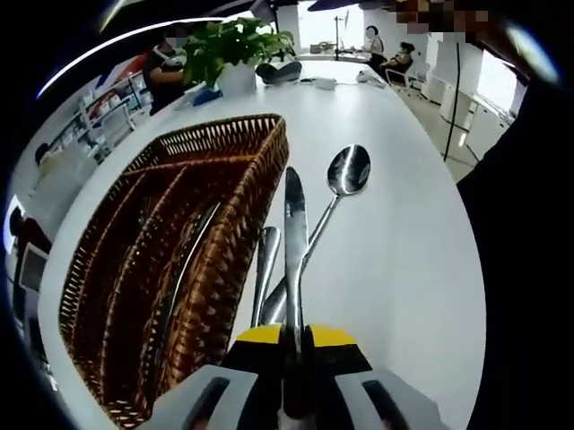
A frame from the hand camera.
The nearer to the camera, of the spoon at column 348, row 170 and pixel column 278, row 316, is pixel column 278, row 316.
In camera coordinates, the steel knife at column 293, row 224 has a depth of 16.3 centimeters.
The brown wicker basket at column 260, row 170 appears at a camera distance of 14.8 centimeters.
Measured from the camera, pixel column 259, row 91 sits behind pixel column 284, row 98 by 7.3 centimeters.
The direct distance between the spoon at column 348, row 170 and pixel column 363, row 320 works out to 13.9 centimeters.
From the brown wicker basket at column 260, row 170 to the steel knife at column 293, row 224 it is 5.4 centimeters.
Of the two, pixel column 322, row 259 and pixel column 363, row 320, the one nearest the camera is pixel column 363, row 320.
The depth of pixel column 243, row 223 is 13.3 centimeters.
